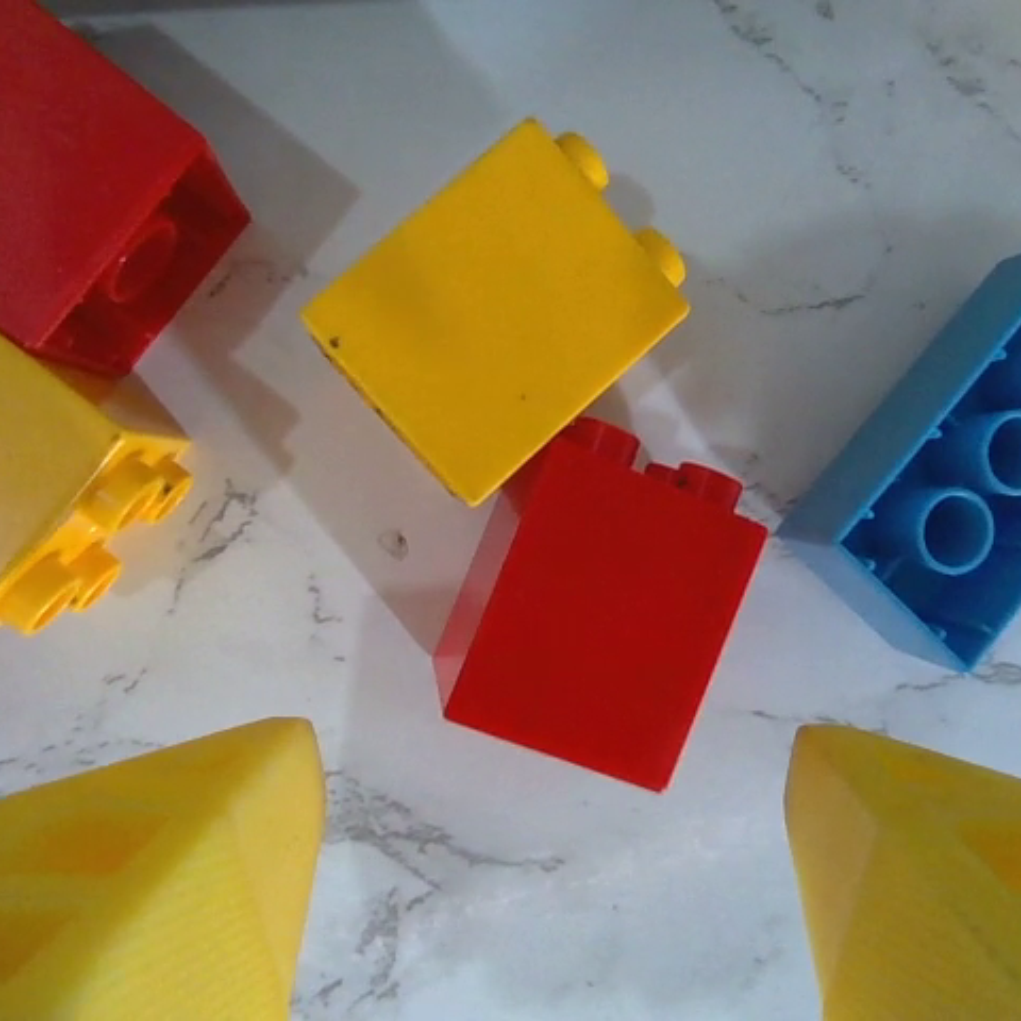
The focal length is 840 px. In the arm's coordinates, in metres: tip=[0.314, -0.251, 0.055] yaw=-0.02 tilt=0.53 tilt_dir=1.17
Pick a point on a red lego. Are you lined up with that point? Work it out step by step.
Red lego: pixel (37, 186)
Where the gripper would land: (537, 736)
Offset right in the image ≈ -0.058 m
Offset up in the image ≈ 0.066 m
Image right, in the arm's axes = (cos(yaw), sin(yaw)) = (cos(-0.02), sin(-0.02)) = (1.000, -0.020)
Image up, in the arm's axes = (-sin(yaw), cos(yaw)) = (0.020, 1.000)
Move = offset right × image right + offset up × image up = -0.058 × (1.000, -0.020) + 0.066 × (0.020, 1.000) = (-0.057, 0.067) m
New position = tip + move = (0.314, -0.251) + (-0.057, 0.067) = (0.257, -0.184) m
Distance to move = √((-0.057)² + 0.067²) = 0.088 m
Lined up (within 0.02 m)? 0.088 ≥ 0.02, so no
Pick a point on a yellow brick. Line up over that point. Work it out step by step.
Yellow brick: pixel (511, 298)
Where the gripper would land: (537, 736)
Offset right in the image ≈ -0.004 m
Offset up in the image ≈ 0.055 m
Image right, in the arm's axes = (cos(yaw), sin(yaw)) = (cos(-0.02), sin(-0.02)) = (1.000, -0.020)
Image up, in the arm's axes = (-sin(yaw), cos(yaw)) = (0.020, 1.000)
Move = offset right × image right + offset up × image up = -0.004 × (1.000, -0.020) + 0.055 × (0.020, 1.000) = (-0.003, 0.055) m
New position = tip + move = (0.314, -0.251) + (-0.003, 0.055) = (0.311, -0.196) m
Distance to move = √((-0.003)² + 0.055²) = 0.055 m
Already lined up (within 0.02 m)? 0.055 ≥ 0.02, so no
